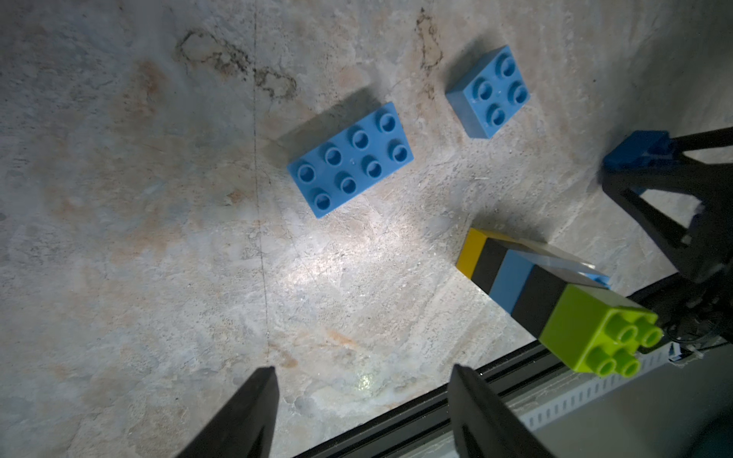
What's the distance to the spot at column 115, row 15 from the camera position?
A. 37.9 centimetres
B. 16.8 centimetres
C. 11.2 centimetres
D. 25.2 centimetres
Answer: C
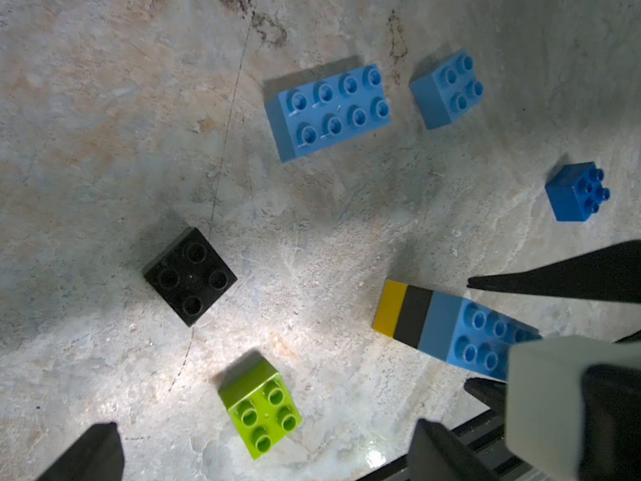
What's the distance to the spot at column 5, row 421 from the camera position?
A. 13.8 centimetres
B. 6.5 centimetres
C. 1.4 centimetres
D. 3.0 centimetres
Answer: A
